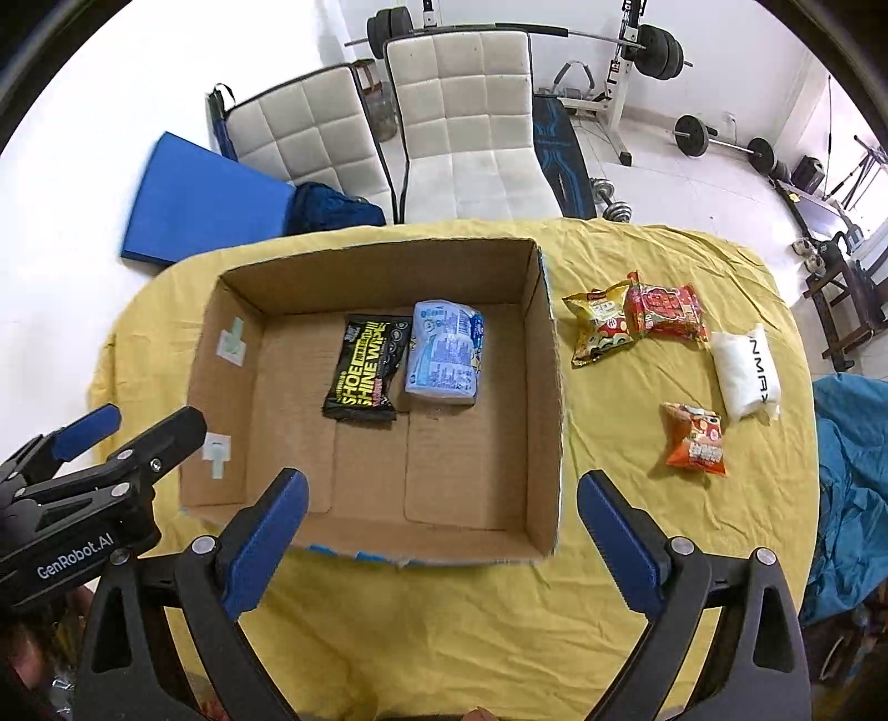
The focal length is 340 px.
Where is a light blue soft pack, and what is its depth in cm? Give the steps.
Position in the image: (444, 353)
Opposite edges: (439, 402), (450, 302)
Span in pixels = sqrt((450 - 439)^2 + (402 - 302)^2) = 101 px
True span: about 9.8 cm
Depth = focal length * true span / span in pixels = 340 * 9.8 / 101 = 33.0 cm
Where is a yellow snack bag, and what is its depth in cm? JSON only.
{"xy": [600, 325], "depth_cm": 31.2}
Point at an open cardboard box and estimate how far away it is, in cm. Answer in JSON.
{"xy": [547, 344], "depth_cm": 25.8}
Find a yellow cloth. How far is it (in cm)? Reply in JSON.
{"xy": [583, 601], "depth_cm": 27.0}
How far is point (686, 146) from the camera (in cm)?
132.8
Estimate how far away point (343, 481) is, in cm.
33.4
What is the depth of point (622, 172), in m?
1.351
